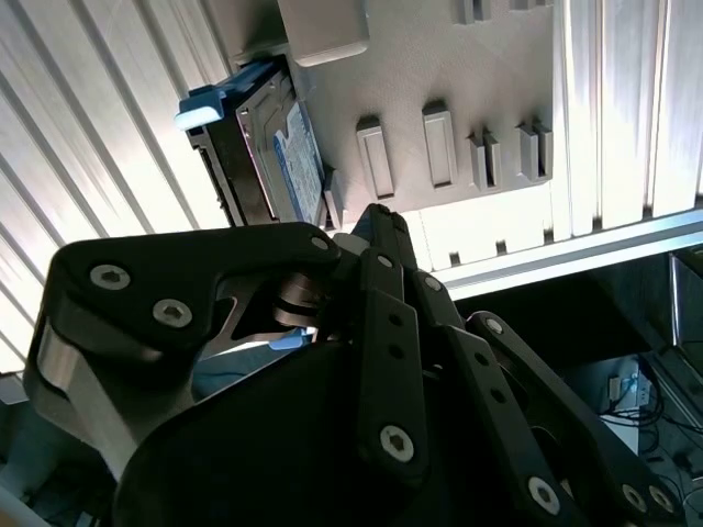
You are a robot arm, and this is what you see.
I'm checking: the surface at column 64, row 368 further than 3.8 cm from the camera?
Answer:
Yep
which is nearer, the surface at column 121, row 176 or the surface at column 443, row 490
Answer:
surface at column 443, row 490
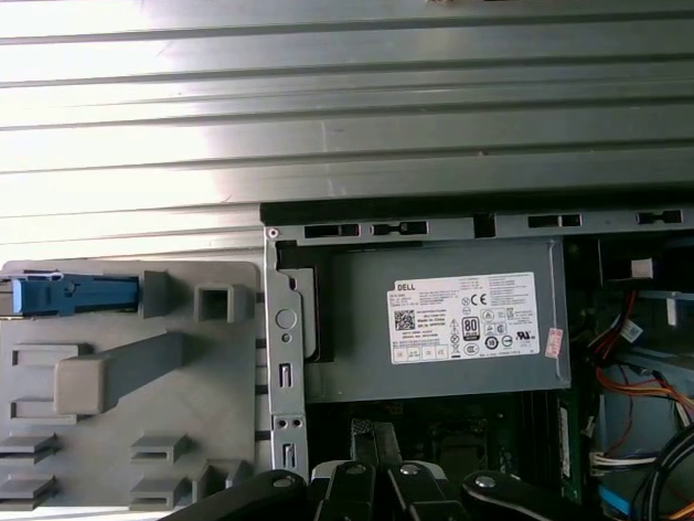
I'm checking: the surface at column 209, row 453 further than 90 cm from the camera?
Answer:
Nope
which is nearer, the surface at column 285, row 75 or the surface at column 481, row 226
Answer:
surface at column 481, row 226
